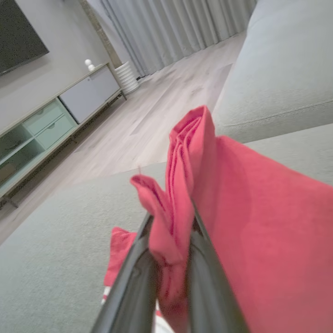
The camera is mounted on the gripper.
1. ok so the point at <92, 75> and the point at <141, 16>, which one is further away from the camera in this shot
point at <141, 16>
2. ok so the point at <80, 30> and the point at <153, 30>, which one is further away from the camera in this shot
point at <153, 30>
3. ok so the point at <42, 264> and the point at <134, 85>, which one is further away from the camera in this shot
point at <134, 85>
4. Tell me how far into the scene the point at <173, 38> sits, measured from the camera. Give it in meters. Leave out the unit.
3.48
5. How far is the point at <153, 30> to the point at <141, 16>? Give it in meters. Leave out the unit.
0.25
